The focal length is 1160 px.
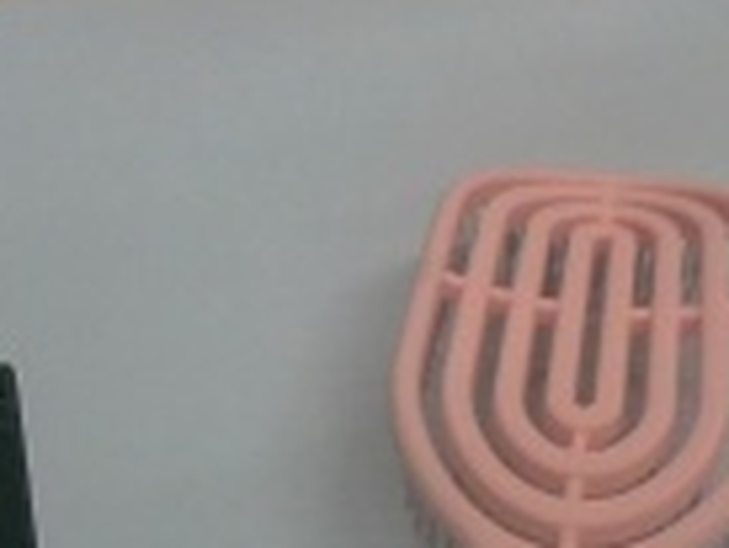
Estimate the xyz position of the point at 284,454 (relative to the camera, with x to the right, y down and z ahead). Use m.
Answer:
(-0.016, 0.039, 0.248)

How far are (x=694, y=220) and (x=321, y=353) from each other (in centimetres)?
9.0

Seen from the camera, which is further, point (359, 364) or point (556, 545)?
point (359, 364)

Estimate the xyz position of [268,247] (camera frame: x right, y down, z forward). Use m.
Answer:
(-0.024, -0.006, 0.303)

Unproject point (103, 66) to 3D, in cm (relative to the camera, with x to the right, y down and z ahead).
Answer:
(-8.0, -6.4, 37.8)

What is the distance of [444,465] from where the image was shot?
20.7cm

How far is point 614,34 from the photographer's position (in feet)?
1.237

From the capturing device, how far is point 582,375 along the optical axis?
22.3 centimetres

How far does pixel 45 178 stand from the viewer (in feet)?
1.091

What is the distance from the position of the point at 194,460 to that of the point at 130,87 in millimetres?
155

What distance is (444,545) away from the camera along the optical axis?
0.210m

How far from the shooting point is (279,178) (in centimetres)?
32.6

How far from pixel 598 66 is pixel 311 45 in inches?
3.63

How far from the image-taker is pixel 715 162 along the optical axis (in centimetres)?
32.0

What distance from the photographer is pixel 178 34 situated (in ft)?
1.280

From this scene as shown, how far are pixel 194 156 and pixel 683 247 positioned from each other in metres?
0.151

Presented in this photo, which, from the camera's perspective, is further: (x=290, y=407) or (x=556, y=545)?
(x=290, y=407)

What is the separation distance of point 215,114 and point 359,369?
0.119m

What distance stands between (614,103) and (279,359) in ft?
0.459

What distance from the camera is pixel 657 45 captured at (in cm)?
37.2
